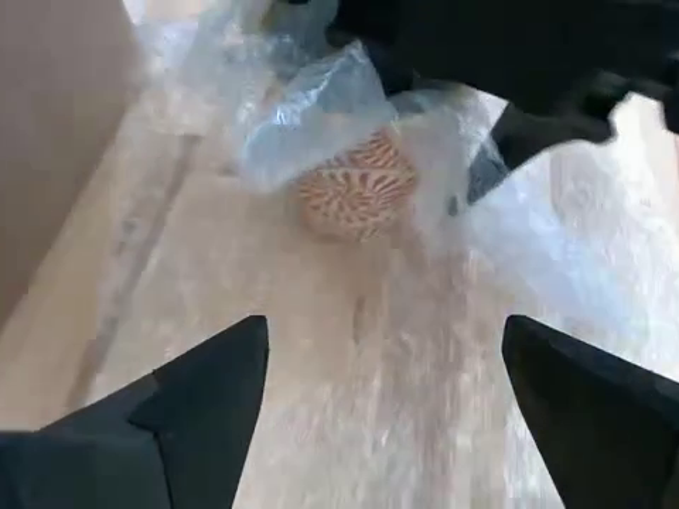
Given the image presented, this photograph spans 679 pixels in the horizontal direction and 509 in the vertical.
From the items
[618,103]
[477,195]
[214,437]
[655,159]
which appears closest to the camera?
[214,437]

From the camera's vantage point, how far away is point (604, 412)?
71 mm

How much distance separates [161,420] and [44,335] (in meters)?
0.226

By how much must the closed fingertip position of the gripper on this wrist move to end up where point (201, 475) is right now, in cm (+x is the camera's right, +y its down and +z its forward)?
(-3.4, 1.4, -3.9)

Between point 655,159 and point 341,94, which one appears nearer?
point 341,94

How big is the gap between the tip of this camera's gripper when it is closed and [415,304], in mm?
141

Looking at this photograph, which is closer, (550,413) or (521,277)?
(550,413)

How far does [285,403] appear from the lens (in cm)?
22.2

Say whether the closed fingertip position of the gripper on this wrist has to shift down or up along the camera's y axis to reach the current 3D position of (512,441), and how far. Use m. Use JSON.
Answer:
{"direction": "down", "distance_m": 0.067}

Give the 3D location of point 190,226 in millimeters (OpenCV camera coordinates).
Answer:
(-89, -16, 276)

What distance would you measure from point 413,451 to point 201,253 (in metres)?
0.157

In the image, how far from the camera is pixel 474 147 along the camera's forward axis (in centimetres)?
20.5

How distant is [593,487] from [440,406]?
0.150 metres

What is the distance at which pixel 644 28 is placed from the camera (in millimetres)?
106

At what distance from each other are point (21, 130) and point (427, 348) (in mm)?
232

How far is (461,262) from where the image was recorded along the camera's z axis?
25.9 centimetres

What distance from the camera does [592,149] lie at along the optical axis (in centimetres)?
30.1

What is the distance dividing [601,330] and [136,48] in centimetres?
33.8

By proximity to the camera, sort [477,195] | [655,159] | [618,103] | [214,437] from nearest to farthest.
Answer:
[214,437] → [618,103] → [477,195] → [655,159]

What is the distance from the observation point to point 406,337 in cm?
23.7

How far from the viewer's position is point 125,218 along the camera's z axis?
281mm

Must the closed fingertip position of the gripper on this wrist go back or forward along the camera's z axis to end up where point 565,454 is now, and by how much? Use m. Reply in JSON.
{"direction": "back", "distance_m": 0.028}

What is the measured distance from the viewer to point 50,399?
225 mm

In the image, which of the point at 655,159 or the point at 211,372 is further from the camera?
the point at 655,159

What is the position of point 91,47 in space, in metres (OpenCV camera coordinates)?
(-0.144, -0.120, 0.267)

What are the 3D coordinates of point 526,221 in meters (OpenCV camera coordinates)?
(0.113, -0.020, 0.273)

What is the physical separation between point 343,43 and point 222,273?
14.2 centimetres
